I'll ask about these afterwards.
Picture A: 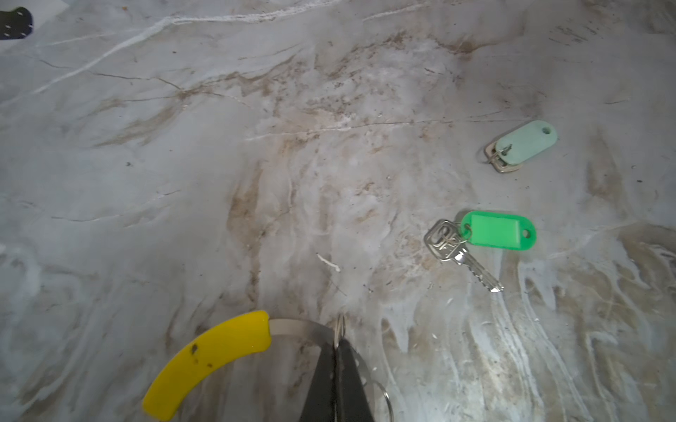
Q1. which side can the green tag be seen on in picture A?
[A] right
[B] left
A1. [A] right

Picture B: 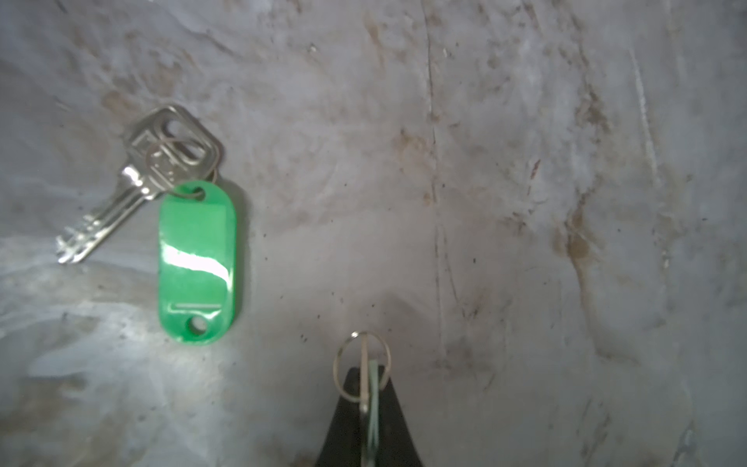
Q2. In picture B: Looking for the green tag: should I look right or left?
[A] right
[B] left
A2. [B] left

